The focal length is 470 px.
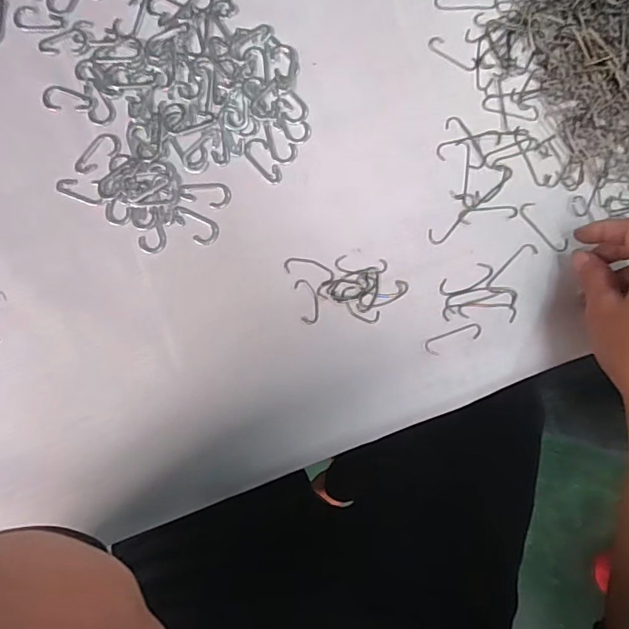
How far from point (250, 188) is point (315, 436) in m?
0.183

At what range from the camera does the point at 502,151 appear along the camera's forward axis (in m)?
0.350

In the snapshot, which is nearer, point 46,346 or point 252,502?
point 46,346

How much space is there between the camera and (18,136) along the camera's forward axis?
34.1 centimetres

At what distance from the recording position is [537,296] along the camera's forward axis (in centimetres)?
34.1

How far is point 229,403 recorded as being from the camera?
0.327 meters

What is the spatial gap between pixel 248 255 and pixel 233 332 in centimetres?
5.6

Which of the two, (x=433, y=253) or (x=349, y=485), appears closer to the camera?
(x=433, y=253)

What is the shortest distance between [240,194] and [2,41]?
0.205m

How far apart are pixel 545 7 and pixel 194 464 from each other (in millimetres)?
411

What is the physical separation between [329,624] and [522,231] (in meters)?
0.323

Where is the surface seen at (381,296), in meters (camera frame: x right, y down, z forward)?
(0.048, -0.013, 0.340)

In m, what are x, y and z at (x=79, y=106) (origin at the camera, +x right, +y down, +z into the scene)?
(-0.170, -0.150, 0.346)

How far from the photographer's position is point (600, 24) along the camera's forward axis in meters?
0.341

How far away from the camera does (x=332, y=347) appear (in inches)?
13.23

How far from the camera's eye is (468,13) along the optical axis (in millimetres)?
360

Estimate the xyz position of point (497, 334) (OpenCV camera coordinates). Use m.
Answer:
(0.130, 0.014, 0.337)

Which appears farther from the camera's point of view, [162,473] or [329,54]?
[329,54]

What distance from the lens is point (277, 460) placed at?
324mm

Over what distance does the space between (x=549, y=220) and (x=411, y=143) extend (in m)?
0.114

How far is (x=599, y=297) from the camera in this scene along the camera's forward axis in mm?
290
